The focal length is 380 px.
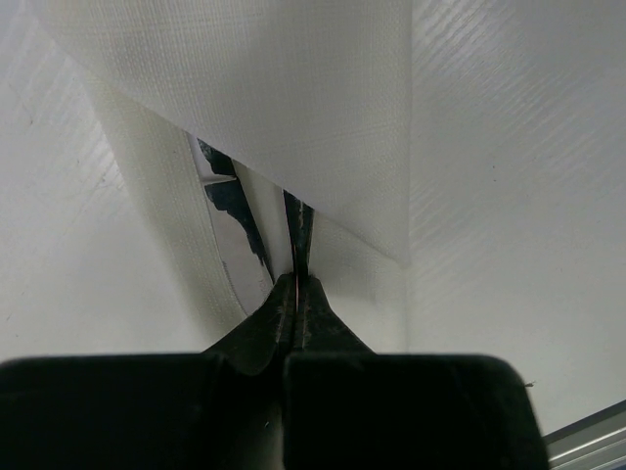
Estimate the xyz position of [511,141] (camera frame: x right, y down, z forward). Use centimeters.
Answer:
(6.8, -3.4, 13.2)

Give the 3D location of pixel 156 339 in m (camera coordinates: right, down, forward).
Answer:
(-0.075, 0.047, 0.180)

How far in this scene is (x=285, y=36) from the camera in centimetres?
11.1

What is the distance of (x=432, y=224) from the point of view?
0.494 ft

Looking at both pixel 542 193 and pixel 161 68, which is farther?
pixel 542 193

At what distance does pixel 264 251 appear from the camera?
0.152m

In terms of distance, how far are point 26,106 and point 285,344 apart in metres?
0.106

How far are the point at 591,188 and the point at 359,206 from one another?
9.0 centimetres

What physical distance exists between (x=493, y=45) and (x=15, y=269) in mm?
189

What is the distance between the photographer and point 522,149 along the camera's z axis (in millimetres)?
134

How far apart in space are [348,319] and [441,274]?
0.152 ft

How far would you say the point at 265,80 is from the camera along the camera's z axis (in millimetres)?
117

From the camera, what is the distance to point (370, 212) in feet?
0.475

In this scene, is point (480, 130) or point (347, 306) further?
point (347, 306)

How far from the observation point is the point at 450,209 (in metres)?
0.147

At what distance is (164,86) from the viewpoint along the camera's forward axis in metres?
0.114

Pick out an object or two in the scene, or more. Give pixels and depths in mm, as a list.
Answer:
- case [294,98]: 121 mm
- shiny utensils [233,201]: 137 mm

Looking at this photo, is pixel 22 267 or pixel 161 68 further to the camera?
pixel 22 267
